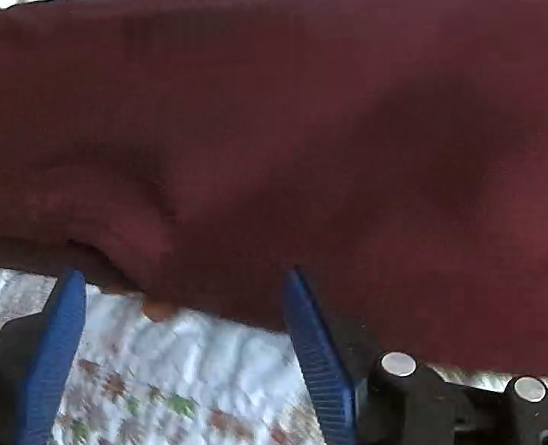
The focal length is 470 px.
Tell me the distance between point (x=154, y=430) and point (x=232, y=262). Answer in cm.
7.8 centimetres
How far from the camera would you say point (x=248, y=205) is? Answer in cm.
19.2 centimetres
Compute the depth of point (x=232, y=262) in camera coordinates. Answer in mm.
188 millimetres
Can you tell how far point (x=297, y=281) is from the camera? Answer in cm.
11.6 centimetres
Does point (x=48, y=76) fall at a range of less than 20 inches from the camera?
yep
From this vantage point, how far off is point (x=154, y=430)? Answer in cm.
17.8 centimetres
